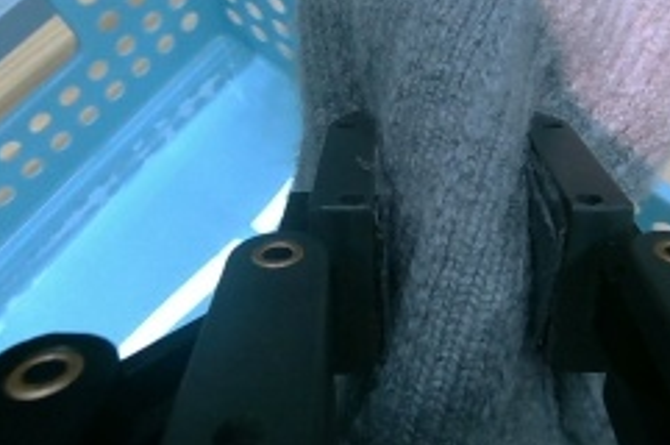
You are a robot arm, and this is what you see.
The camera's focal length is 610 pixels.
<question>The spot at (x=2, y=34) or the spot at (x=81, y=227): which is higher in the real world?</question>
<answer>the spot at (x=2, y=34)</answer>
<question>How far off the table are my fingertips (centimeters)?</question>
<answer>15.4 centimetres</answer>
